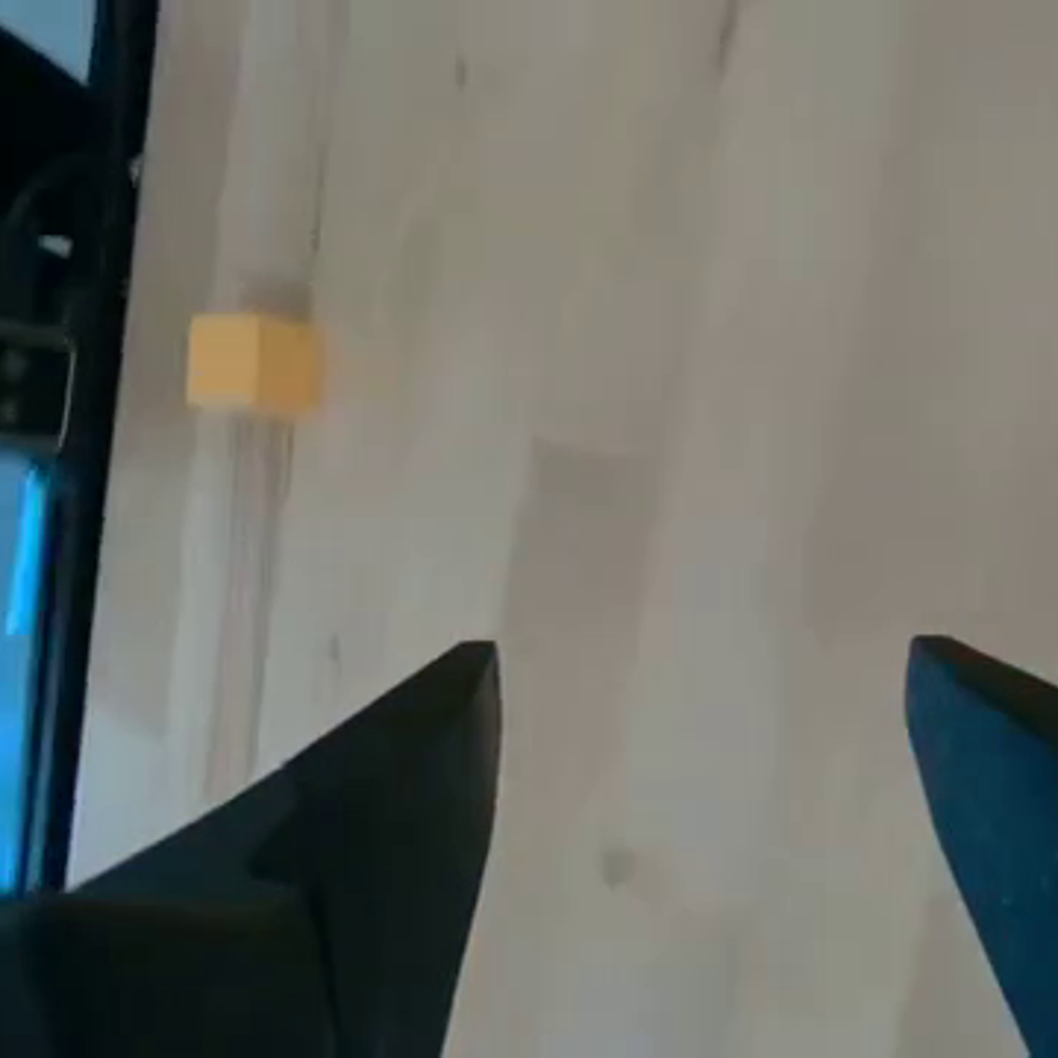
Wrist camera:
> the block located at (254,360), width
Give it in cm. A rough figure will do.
~4cm
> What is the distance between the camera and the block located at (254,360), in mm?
~314mm
